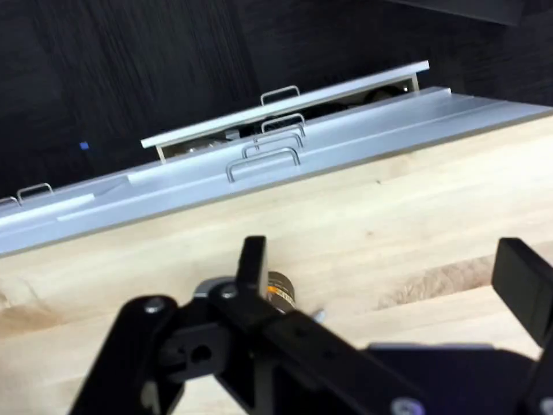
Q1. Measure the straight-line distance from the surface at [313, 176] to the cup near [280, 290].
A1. 14.1 cm

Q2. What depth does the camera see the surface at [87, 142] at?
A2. Roughly 148.0 cm from the viewpoint.

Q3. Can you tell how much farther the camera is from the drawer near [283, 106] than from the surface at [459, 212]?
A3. The drawer near [283, 106] is farther by 61.8 cm.

